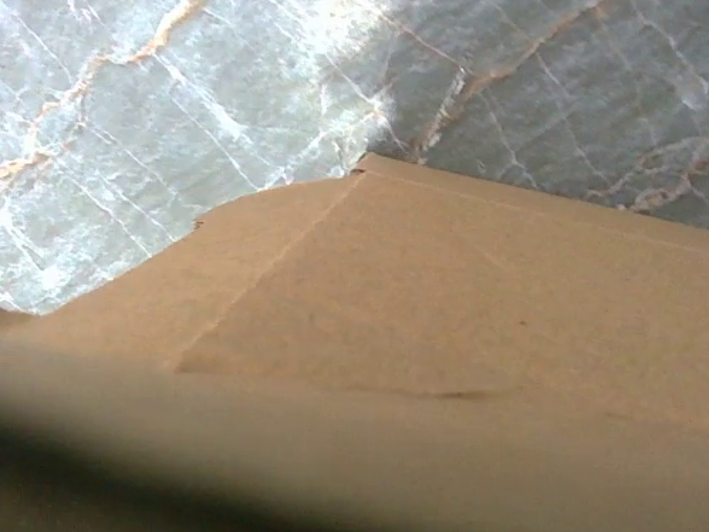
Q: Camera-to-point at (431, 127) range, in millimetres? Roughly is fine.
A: 126 mm
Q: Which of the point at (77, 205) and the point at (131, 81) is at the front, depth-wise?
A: The point at (131, 81)
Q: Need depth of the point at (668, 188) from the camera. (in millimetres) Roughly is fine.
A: 121 mm
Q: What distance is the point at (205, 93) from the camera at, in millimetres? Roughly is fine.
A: 134 mm
